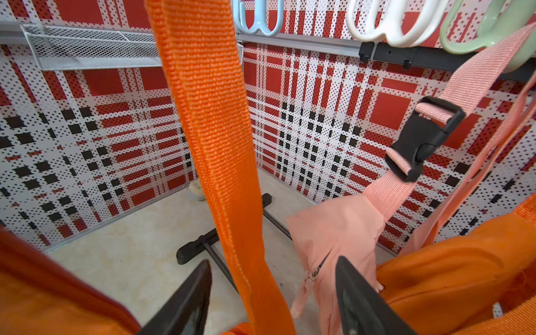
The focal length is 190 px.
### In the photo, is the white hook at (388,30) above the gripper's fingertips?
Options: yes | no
yes

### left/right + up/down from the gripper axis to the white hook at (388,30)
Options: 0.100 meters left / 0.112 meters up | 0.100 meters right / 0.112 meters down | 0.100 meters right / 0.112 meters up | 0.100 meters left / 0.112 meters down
0.100 meters right / 0.112 meters up

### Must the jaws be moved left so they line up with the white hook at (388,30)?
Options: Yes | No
No

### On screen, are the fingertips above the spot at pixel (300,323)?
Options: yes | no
yes

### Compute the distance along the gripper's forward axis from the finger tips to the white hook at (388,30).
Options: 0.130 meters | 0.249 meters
0.130 meters

